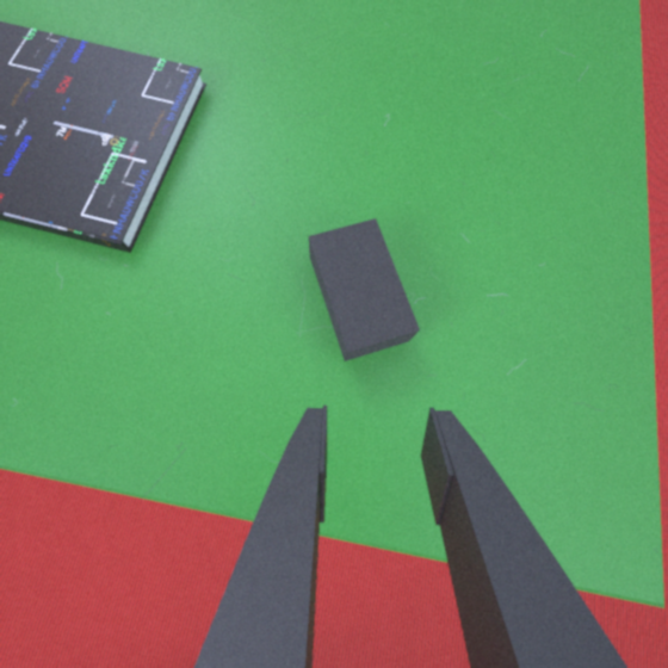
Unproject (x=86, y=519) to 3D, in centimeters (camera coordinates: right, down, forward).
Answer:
(-65.5, 49.1, 98.1)

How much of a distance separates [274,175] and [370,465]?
0.170m

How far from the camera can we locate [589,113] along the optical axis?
0.788 ft

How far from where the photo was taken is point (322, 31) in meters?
0.251

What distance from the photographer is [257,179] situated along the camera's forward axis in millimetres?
218

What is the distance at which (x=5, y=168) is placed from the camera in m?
0.201

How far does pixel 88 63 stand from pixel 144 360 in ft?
0.611

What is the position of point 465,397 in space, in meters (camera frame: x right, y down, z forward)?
(0.067, 0.032, 0.188)

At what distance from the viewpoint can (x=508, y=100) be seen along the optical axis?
24.1 centimetres

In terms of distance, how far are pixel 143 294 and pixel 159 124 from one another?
0.100 metres

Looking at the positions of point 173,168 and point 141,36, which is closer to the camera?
point 173,168

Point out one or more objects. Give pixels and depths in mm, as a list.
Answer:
- block (362, 289): 177 mm
- book (87, 134): 209 mm

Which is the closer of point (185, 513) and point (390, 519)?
point (390, 519)

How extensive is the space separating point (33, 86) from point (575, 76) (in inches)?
13.36

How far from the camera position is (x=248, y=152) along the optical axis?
22.2 centimetres

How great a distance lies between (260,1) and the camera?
256 millimetres

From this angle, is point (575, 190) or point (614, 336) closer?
point (614, 336)

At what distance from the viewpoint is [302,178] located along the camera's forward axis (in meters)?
0.219
